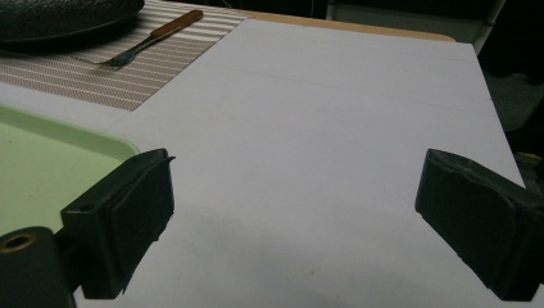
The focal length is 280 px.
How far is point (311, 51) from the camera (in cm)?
31.4
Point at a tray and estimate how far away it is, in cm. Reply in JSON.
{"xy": [59, 155], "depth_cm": 18.1}
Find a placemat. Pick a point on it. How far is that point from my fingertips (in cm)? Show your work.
Where the fingertips would meet: at (293, 170), depth ≈ 11.2 cm
Placemat: at (40, 67), depth ≈ 28.2 cm
Forward = object depth − fingertip depth = 28.2 − 11.2 = 17.0 cm
Right of the fingertips ≈ -24.5 cm
Down from the fingertips ≈ -9.5 cm
Total distance = √(forward² + right² + down²) = √(17.0² + (-24.5)² + (-9.5)²) = 31.3 cm
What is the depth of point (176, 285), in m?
0.127
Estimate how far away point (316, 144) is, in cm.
20.0
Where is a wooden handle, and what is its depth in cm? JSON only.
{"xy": [191, 17], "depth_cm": 38.0}
